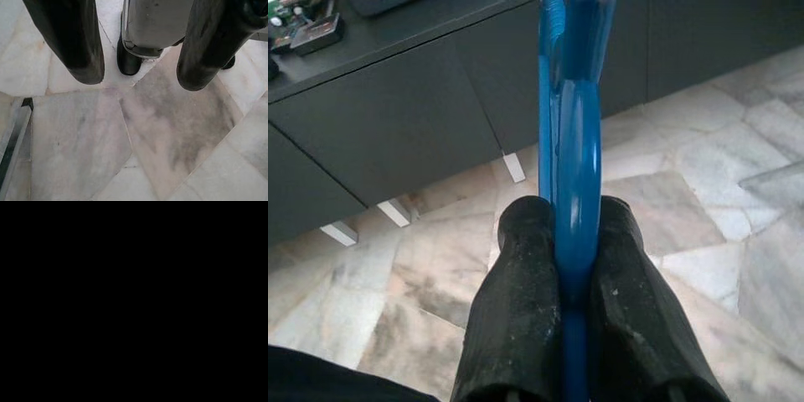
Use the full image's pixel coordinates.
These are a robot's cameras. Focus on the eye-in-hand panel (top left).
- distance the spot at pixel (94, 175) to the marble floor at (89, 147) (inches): 3
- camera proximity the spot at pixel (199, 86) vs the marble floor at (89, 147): spot at pixel (199, 86)
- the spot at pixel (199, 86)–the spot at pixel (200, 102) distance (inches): 23
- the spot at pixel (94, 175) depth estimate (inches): 24
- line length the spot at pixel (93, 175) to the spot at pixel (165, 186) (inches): 8
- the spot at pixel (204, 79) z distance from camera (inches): 4
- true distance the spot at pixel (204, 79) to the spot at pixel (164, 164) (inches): 23
